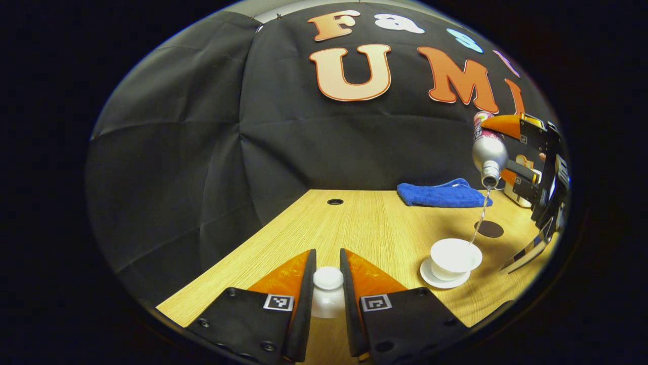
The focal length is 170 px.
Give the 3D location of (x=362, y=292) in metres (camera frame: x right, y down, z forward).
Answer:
(0.023, 0.074, 0.078)

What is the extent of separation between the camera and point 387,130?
523mm

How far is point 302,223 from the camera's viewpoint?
41.8 centimetres

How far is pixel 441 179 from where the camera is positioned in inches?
21.30

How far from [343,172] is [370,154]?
13.0cm

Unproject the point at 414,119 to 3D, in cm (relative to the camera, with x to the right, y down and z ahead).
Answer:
(32.6, -27.2, 47.7)

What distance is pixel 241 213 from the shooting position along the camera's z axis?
606 millimetres

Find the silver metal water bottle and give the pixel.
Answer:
(488, 152)

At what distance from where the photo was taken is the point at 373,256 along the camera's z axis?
265mm

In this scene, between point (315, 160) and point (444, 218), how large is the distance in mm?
510

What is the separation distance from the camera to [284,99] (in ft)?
1.756

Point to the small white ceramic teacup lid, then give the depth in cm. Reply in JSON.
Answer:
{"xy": [328, 292], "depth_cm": 9.0}

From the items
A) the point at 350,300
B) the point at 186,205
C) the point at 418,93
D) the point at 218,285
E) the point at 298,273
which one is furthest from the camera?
the point at 418,93

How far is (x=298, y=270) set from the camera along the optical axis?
0.107 m

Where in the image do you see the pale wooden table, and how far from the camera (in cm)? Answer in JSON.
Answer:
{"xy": [354, 223], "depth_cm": 40.7}

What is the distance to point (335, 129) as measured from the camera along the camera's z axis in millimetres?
564

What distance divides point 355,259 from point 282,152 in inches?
22.88

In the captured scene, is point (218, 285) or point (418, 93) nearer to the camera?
point (218, 285)

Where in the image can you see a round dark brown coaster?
(489,229)

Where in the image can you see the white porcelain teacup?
[454, 257]

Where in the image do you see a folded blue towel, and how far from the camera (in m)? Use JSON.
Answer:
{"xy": [440, 195], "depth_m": 0.442}

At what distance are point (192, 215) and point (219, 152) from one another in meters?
0.268

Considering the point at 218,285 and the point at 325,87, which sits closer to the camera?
the point at 218,285
